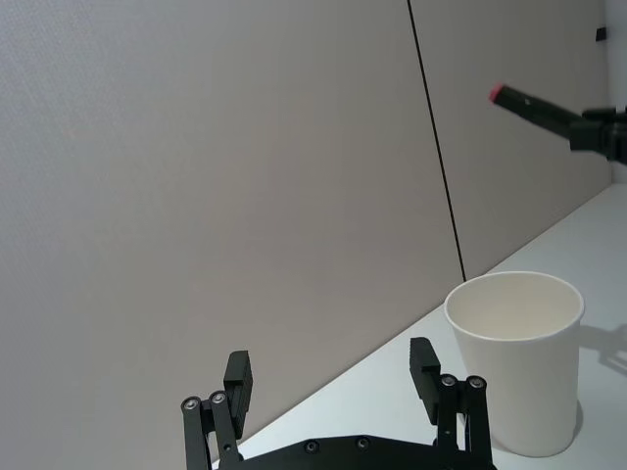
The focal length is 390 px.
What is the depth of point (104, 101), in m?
0.281
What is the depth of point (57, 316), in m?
0.281
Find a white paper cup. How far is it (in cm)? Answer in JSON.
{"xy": [514, 320], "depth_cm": 29.9}
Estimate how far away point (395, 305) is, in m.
0.455
